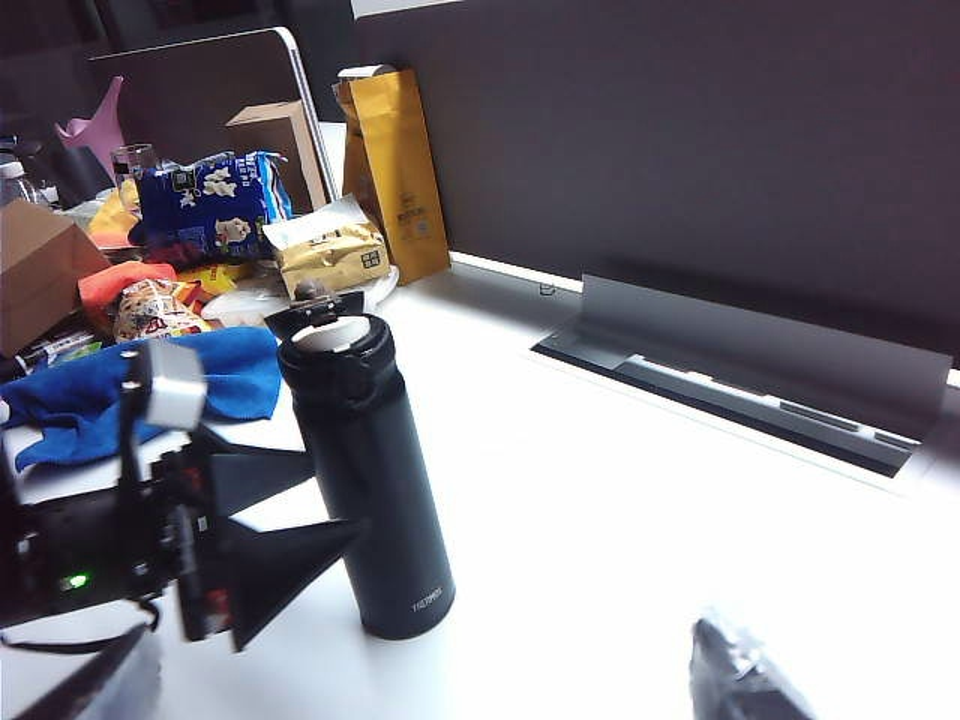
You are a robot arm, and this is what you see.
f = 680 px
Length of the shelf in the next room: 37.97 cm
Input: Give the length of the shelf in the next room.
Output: 37.97 cm
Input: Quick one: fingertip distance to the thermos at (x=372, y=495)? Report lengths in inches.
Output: 11.7 inches.
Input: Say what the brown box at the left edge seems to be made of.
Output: It seems to be made of cardboard.
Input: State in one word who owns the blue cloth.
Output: Unknown
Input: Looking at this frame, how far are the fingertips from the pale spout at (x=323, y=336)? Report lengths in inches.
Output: 10.9 inches.
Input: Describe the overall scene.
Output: A black bottle with its lid open stands on a bright white tabletop, with a dark robotic gripper beside it. Behind it on the left is a clutter of snack packets, cardboard boxes and a blue cloth. A dark panel runs along the back of the table on the right.
